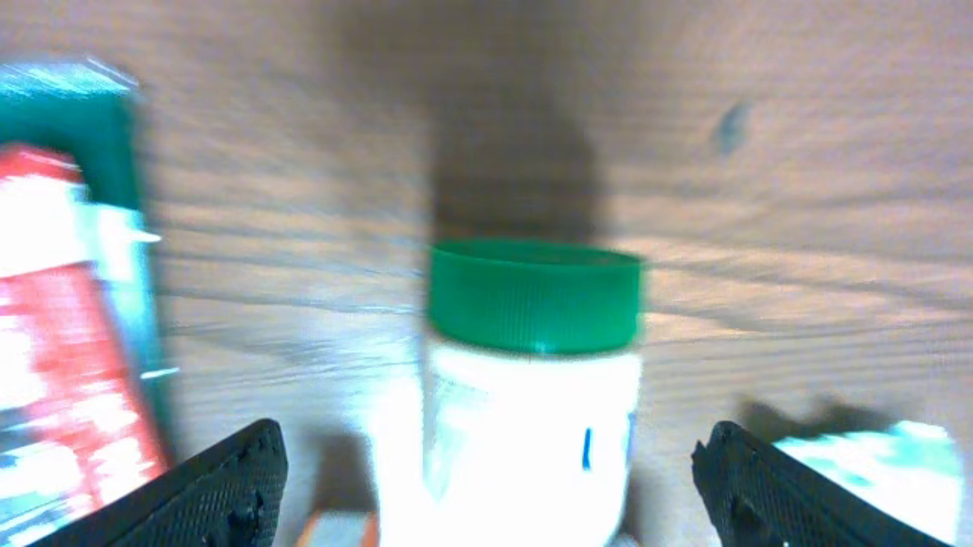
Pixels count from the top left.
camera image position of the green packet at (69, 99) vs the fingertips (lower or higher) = higher
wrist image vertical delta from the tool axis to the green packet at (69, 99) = 0.053 m up
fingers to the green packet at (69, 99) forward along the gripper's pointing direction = 0.097 m
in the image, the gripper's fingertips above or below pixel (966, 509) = above
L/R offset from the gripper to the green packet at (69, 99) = 0.136 m left
